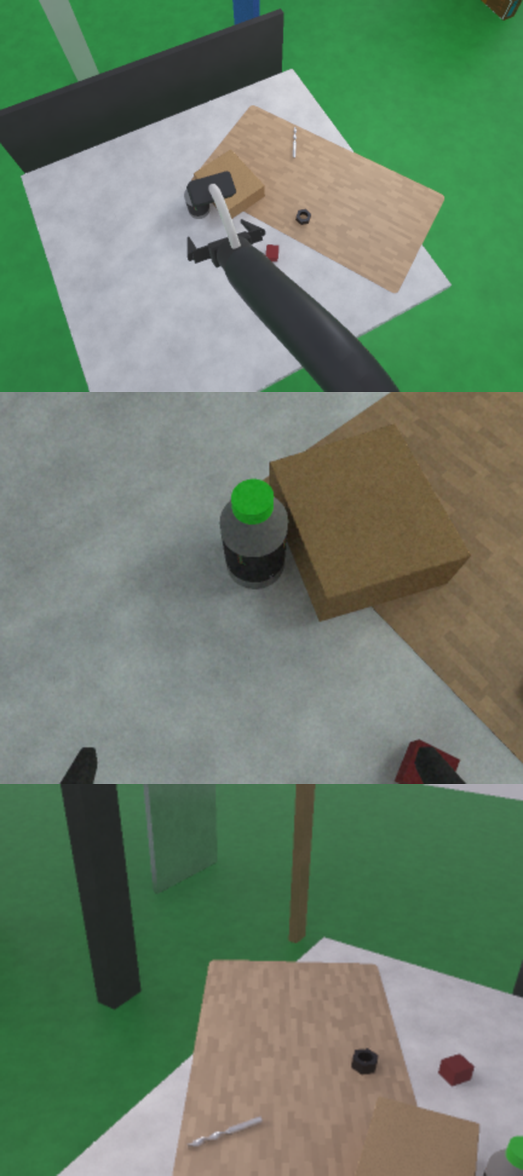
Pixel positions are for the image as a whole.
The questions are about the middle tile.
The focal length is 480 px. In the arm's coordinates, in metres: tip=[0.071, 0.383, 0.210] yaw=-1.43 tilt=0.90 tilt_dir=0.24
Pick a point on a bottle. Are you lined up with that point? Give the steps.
Bottle: at (254, 534)
Spot straight below the gripper: (261, 777)
Error right in the image: about 0.004 m
Error up in the image: about 0.163 m
Image right, in the arm's axes = (cos(yaw), sin(yaw)) = (cos(-1.43), sin(-1.43)) = (0.140, -0.990)
Image up, in the arm's axes = (-sin(yaw), cos(yaw)) = (0.990, 0.140)
Move = error right * image right + error up * image up = 0.004 * (0.140, -0.990) + 0.163 * (0.990, 0.140) = (0.162, 0.019) m
Goal = tip + move = (0.071, 0.383) + (0.162, 0.019) = (0.233, 0.402) m
Length of the move = sqrt(0.162^2 + 0.019^2) = 0.163 m
Lined up (within 0.02 m)? 0.163 >= 0.02, so no
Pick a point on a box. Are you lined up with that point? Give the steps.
Box: at (364, 524)
Spot straight below the gripper: (261, 777)
Error right in the image: about 0.090 m
Error up in the image: about 0.184 m
Image right, in the arm's axes = (cos(yaw), sin(yaw)) = (cos(-1.43), sin(-1.43)) = (0.140, -0.990)
Image up, in the arm's axes = (-sin(yaw), cos(yaw)) = (0.990, 0.140)
Move = error right * image right + error up * image up = 0.090 * (0.140, -0.990) + 0.184 * (0.990, 0.140) = (0.195, -0.063) m
Goal = tip + move = (0.071, 0.383) + (0.195, -0.063) = (0.266, 0.320) m
Length of the move = sqrt(0.195^2 + (-0.063)^2) = 0.205 m
Lined up (within 0.02 m)? 0.205 >= 0.02, so no
